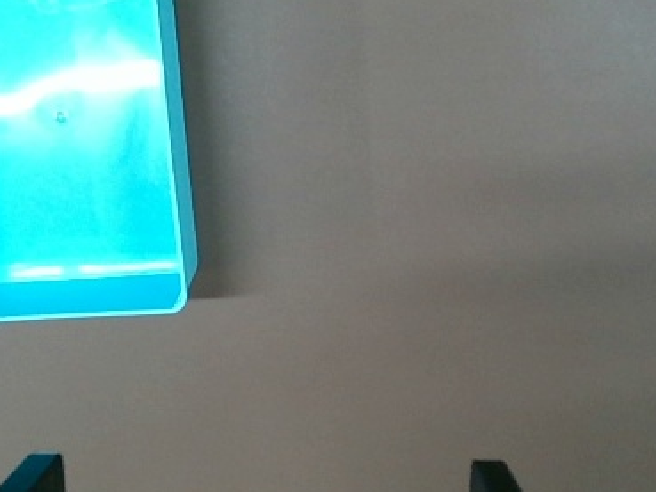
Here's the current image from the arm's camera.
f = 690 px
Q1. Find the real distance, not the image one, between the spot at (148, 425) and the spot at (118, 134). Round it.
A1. ~0.28 meters.

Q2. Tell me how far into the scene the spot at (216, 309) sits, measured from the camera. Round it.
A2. ~0.64 meters.

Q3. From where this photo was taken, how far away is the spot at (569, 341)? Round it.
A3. ~0.65 meters.

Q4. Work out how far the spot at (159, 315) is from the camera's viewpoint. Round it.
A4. ~0.65 meters.

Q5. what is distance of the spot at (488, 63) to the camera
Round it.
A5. ~0.60 meters.

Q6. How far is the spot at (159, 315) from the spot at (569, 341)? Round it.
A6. ~0.39 meters.

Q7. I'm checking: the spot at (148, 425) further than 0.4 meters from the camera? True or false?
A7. True.

